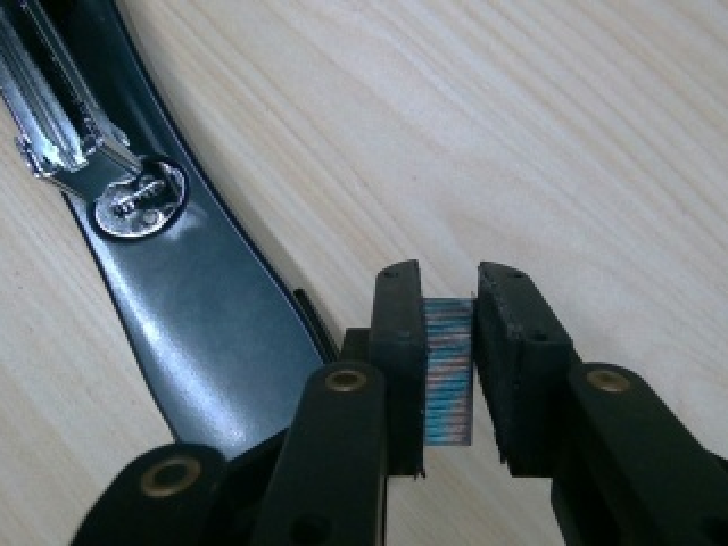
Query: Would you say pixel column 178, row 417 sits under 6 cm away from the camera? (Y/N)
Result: N
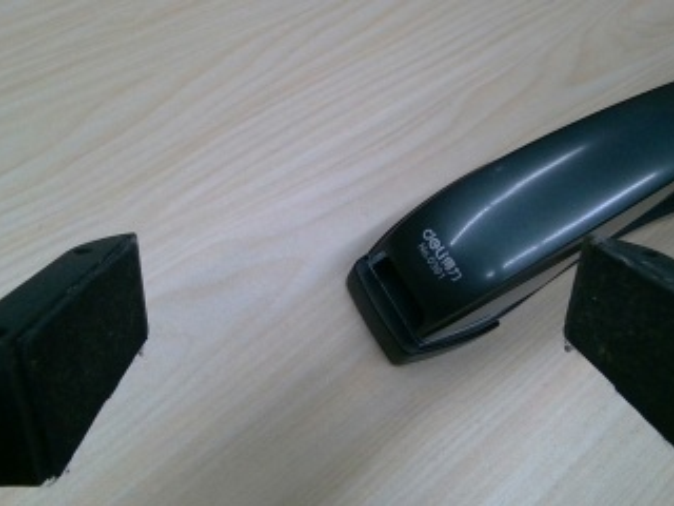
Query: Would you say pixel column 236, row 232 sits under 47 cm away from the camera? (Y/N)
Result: Y
